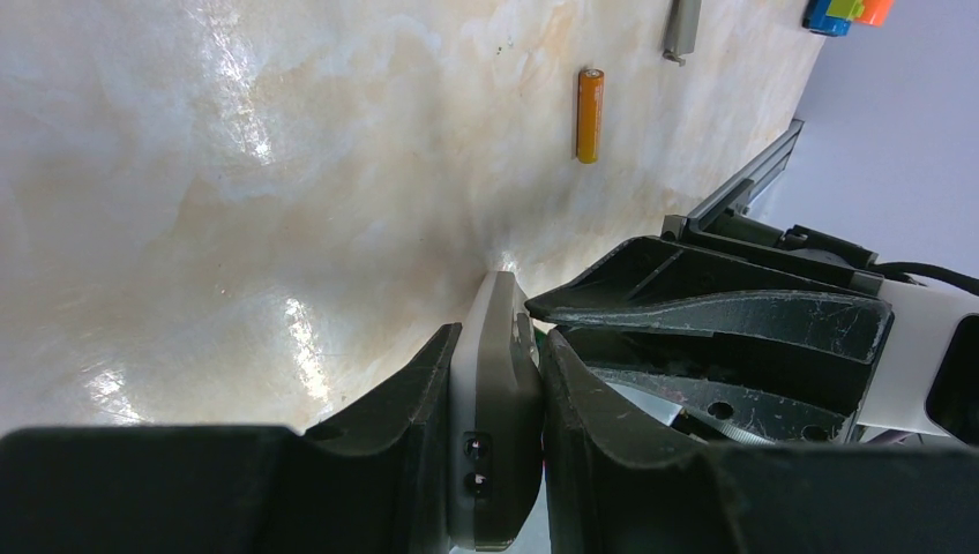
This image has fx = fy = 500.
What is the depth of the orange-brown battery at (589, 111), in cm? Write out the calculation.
Physical size ≈ 4.3 cm
Opposite edges: (588, 163), (591, 70)
Size in the image = sqrt((591 - 588)^2 + (163 - 70)^2) = 93 px
Depth = focal length * physical size / size in the image = 500 * 4.3 / 93 = 23.1 cm
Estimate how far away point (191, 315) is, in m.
0.126
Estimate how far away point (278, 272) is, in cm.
14.1
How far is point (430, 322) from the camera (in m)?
0.210
